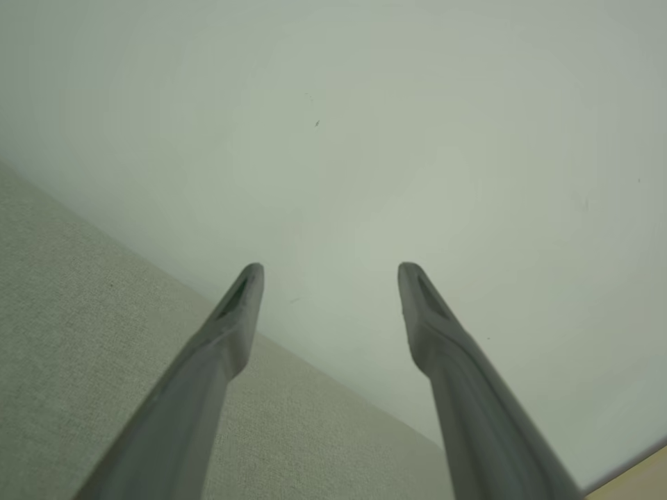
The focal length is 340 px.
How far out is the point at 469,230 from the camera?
1.968 feet

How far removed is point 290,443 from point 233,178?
0.344 metres

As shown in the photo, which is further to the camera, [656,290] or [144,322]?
[656,290]

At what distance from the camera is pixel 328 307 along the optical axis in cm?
61.0

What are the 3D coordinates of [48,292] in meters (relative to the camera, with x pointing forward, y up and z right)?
(0.240, -0.032, -0.210)

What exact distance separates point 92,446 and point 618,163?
31.84 inches

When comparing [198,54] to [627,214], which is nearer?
[198,54]

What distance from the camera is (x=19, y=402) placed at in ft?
0.582

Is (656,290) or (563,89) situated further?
(656,290)

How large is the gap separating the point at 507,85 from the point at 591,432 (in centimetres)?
97.6

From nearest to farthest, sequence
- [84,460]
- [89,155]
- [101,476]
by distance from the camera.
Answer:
[101,476] → [84,460] → [89,155]

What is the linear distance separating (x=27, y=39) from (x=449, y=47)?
0.537 meters

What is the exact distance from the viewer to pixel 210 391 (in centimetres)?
7.0

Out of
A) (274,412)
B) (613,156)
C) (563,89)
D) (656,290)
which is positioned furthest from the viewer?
(656,290)

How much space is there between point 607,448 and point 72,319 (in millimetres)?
1347

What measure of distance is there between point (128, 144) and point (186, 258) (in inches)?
7.13

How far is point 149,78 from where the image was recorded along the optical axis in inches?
16.16

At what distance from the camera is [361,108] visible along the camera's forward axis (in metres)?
0.478

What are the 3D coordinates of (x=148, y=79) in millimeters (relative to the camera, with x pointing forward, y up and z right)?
(411, 216, -234)

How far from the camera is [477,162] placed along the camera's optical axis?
550mm

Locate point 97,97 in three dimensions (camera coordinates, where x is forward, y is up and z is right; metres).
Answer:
(0.407, 0.193, -0.299)

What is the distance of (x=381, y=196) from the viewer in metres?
0.540

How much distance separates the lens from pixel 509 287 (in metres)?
0.672
